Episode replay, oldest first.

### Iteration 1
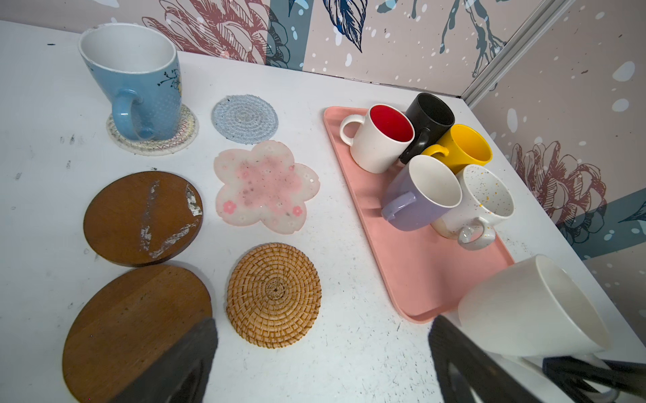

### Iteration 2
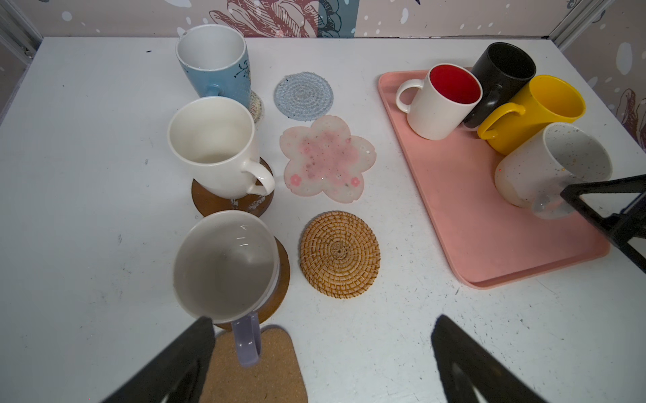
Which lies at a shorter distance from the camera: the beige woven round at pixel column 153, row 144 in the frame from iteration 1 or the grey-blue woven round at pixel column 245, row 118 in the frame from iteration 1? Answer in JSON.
{"result": "beige woven round"}
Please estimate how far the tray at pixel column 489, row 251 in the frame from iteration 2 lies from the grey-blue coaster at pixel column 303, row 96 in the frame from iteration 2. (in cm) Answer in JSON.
{"result_cm": 37.1}
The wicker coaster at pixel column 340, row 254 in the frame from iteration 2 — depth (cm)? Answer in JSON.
{"result_cm": 29.7}
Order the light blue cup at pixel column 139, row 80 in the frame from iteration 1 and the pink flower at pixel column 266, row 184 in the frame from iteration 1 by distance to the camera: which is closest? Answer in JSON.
{"result": "light blue cup"}
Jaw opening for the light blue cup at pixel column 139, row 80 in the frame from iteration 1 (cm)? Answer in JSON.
{"result_cm": 8.1}
